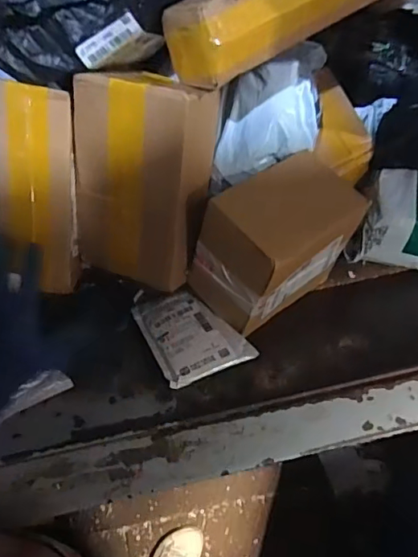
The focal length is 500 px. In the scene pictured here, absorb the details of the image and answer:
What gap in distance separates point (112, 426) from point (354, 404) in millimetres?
273

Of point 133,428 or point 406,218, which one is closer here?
point 133,428

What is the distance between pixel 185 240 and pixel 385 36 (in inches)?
14.68

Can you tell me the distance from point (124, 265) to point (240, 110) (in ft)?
0.798

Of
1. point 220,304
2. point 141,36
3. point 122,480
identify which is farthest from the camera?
point 220,304

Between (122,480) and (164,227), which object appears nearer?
(122,480)

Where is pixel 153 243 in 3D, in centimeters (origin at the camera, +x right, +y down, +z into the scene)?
(-6.9, -4.2, 63.0)

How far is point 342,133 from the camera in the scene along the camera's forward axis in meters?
0.699

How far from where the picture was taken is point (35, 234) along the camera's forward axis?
0.623 m

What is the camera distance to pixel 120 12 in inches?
21.47

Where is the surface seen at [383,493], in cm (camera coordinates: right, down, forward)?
(44.3, 54.8, 126.2)

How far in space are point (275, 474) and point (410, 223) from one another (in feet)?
2.804

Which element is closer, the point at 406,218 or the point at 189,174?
the point at 189,174

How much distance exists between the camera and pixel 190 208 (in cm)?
63.0

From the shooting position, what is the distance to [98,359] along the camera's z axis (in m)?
0.643

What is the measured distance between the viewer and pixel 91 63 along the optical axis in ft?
1.914

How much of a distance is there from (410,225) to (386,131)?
14.9 centimetres

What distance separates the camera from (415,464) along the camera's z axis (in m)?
1.257

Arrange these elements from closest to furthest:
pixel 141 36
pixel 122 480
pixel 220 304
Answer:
pixel 122 480, pixel 141 36, pixel 220 304

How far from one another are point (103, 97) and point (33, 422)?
1.241 feet

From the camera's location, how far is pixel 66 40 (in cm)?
56.8

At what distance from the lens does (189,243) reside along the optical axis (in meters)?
0.644

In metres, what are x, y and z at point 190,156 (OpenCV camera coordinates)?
(-0.022, -0.136, 0.580)
